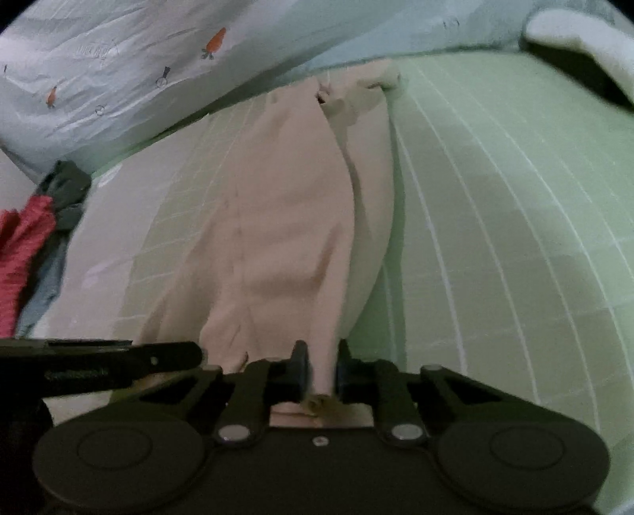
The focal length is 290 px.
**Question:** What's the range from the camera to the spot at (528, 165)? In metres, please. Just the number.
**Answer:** 0.212

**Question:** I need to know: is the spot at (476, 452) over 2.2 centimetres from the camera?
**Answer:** Yes.

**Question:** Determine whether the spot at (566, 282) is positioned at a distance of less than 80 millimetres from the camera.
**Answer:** No.

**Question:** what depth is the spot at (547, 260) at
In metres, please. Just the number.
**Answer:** 0.161

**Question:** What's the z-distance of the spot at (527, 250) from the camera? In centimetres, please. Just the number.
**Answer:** 17.0

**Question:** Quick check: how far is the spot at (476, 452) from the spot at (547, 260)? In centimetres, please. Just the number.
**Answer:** 17.5

